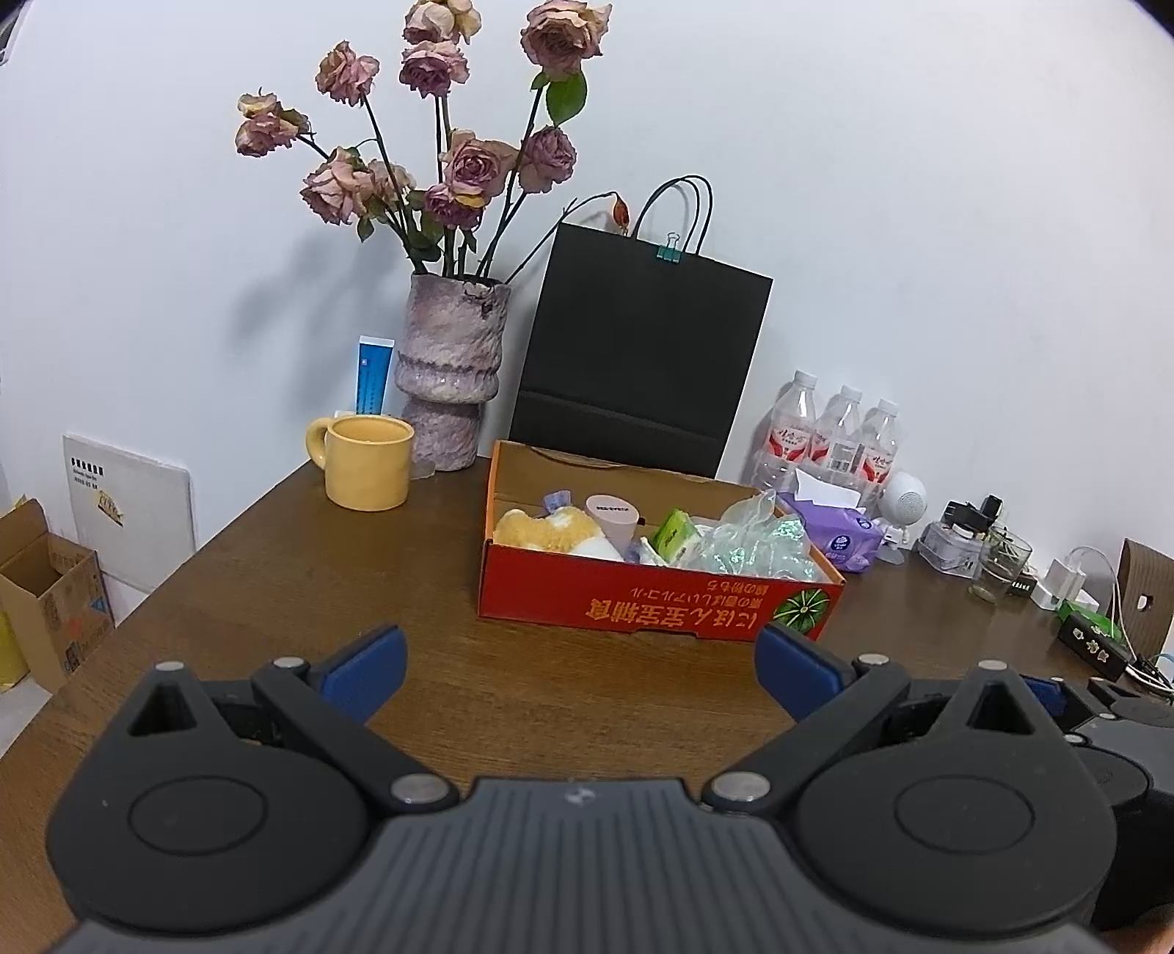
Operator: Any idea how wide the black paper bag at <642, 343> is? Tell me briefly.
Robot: Maybe 253 mm.
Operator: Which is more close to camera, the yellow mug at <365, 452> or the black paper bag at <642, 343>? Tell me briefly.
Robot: Should be the yellow mug.
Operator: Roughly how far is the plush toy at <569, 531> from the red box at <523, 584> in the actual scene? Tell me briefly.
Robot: Looks like 83 mm.
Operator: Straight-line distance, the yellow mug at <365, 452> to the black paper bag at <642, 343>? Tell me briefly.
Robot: Close to 327 mm.
